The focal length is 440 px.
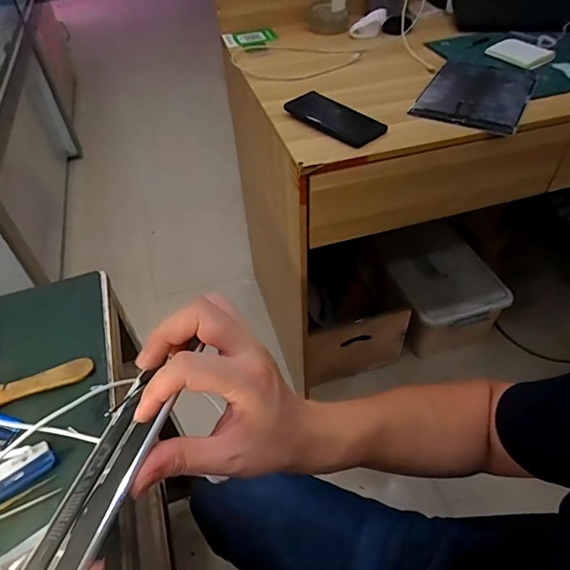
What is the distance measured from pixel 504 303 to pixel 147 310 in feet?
3.485

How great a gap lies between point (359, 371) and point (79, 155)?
1645 millimetres

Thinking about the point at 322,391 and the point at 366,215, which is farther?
the point at 322,391

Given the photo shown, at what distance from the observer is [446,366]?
1.322 m

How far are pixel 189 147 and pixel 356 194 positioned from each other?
1.347 m

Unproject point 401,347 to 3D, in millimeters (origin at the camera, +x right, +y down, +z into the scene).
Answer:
(330, 177, 1234)

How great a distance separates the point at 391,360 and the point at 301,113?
2.596 ft

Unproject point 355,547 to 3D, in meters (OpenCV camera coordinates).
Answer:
(0.085, 0.316, 0.526)

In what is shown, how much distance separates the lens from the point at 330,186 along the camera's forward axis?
650 millimetres

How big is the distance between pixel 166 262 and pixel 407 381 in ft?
2.805

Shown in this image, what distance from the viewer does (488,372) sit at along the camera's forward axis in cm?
134.4

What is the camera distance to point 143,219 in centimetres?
179.5

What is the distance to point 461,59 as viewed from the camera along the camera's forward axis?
0.822 meters

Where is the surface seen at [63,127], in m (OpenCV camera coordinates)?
(-1.006, -0.714, 1.985)

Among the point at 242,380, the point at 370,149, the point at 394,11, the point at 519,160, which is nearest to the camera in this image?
the point at 242,380

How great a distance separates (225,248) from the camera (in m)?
1.464

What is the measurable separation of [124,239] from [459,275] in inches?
50.46

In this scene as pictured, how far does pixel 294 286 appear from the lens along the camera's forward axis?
0.926 metres

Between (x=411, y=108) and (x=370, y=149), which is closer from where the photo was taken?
(x=370, y=149)

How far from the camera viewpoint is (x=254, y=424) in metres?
0.262

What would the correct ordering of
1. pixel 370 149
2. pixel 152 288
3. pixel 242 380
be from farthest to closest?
pixel 152 288 > pixel 370 149 > pixel 242 380

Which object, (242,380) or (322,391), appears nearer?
(242,380)

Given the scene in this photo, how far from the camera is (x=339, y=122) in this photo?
69.5 cm
